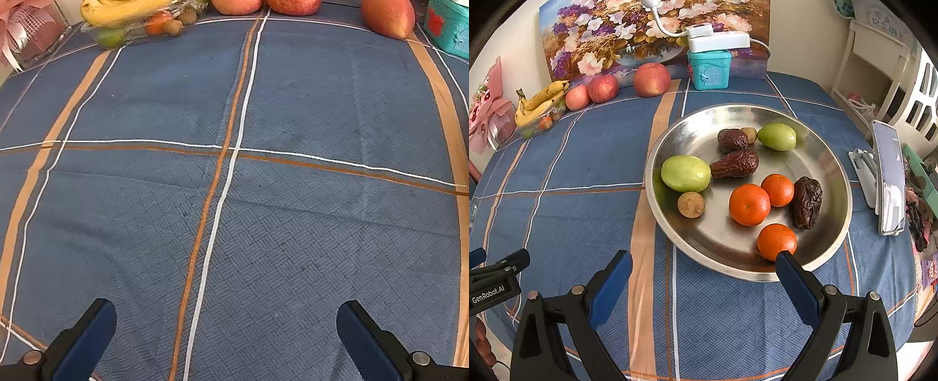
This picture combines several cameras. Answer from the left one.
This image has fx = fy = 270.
Question: Find which of pixel <430, 225> and pixel <175, 67> lies farther from the camera.
Answer: pixel <175, 67>

Question: Find which of pixel <345, 152> and pixel <101, 21> lies farther from the camera.
Answer: pixel <101, 21>

Question: Find which of the blue plaid tablecloth at <219, 220> and pixel <170, 18> lies farther from the camera.
Answer: pixel <170, 18>

